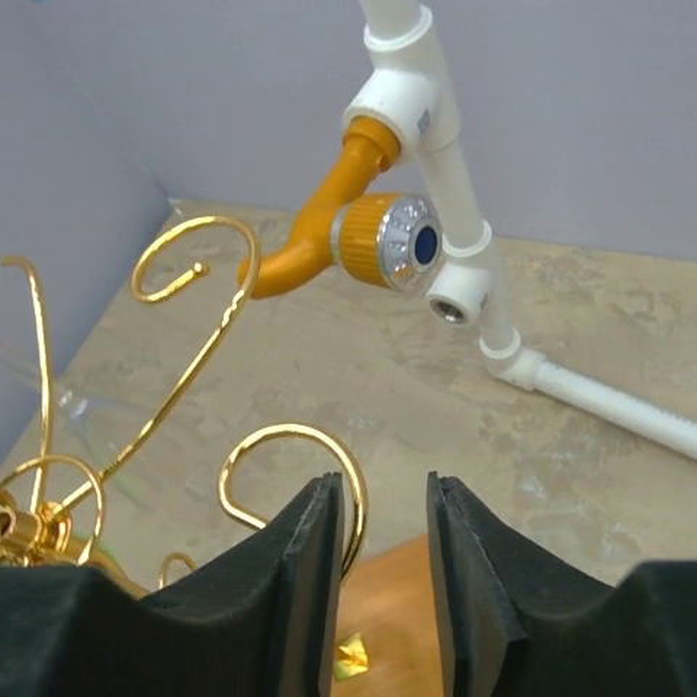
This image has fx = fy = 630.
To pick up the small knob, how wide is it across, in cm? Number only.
4.3
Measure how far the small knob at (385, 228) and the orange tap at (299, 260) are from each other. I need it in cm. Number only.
4.9
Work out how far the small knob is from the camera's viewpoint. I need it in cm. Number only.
23.7
